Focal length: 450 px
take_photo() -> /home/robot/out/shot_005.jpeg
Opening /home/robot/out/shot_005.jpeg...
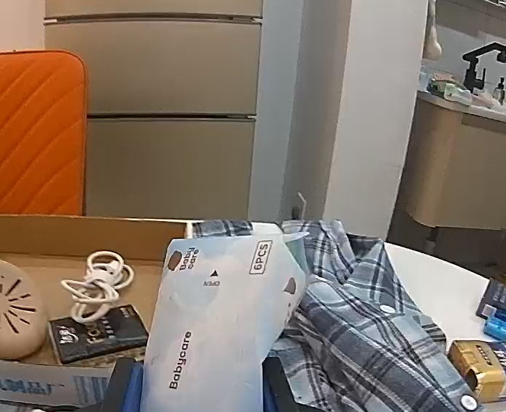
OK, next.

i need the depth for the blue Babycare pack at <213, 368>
103 mm

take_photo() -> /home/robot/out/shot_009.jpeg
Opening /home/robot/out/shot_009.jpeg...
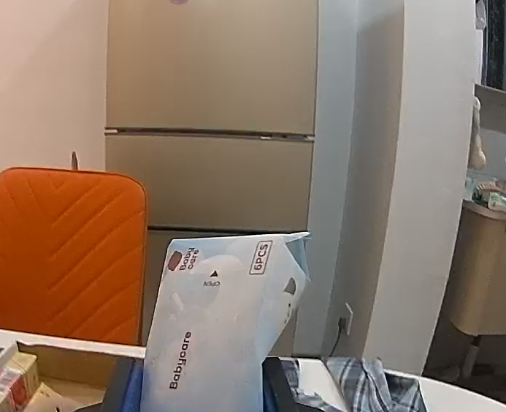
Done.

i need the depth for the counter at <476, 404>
439 mm

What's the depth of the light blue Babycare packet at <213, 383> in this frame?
96 mm

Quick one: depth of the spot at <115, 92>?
1037 mm

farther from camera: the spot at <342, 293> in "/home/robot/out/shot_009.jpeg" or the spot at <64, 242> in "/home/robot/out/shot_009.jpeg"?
the spot at <342, 293> in "/home/robot/out/shot_009.jpeg"

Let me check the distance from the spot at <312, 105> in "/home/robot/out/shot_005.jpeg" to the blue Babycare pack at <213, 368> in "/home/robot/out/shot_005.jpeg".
1396 mm

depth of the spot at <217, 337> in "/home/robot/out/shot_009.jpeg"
101 mm

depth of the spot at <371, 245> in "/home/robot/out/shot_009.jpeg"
1352 mm

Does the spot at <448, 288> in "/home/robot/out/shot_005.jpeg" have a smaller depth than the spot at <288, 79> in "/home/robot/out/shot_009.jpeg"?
yes

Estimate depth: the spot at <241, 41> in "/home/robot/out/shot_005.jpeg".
1023 mm

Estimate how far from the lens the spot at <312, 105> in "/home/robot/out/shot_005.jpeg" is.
1434 mm

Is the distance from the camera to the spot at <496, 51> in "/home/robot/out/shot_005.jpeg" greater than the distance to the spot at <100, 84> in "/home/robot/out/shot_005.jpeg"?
yes

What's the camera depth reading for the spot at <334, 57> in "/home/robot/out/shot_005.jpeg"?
1236 mm

